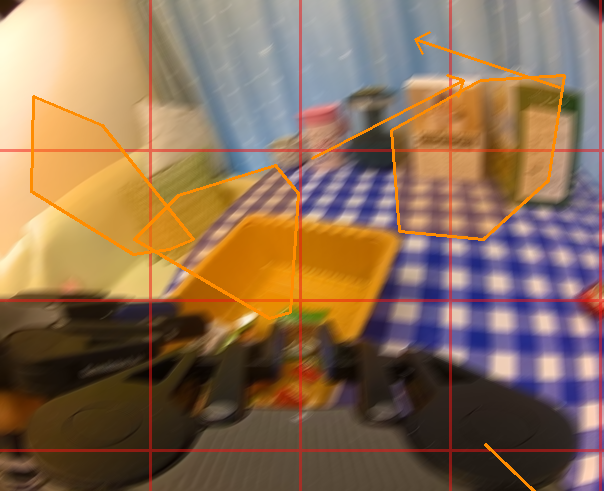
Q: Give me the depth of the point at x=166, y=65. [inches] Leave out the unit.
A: 42.8
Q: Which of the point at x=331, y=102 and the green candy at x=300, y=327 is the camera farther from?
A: point at x=331, y=102
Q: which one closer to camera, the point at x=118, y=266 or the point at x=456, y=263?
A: point at x=456, y=263
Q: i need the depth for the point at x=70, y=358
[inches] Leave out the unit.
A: 3.4
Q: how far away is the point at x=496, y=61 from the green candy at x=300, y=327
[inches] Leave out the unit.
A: 28.9
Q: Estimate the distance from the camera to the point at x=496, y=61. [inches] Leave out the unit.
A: 16.2
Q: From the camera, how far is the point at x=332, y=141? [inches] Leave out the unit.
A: 22.7
